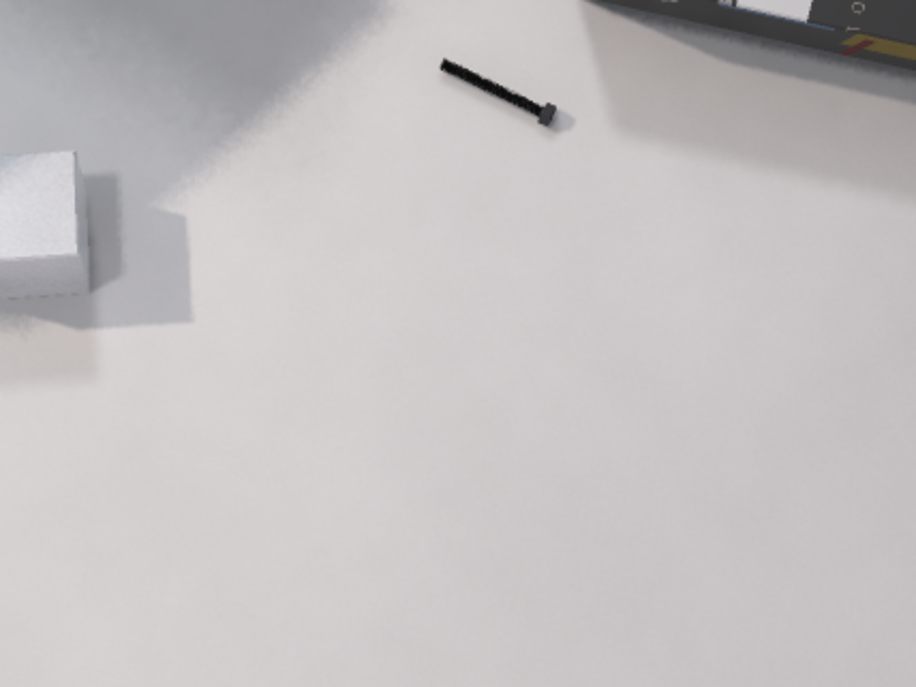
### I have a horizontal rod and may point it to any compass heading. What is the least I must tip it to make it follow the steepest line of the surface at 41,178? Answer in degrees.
0°.

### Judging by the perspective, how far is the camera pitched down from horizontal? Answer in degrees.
72°.

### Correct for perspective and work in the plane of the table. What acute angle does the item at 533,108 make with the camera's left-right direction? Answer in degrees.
27°.

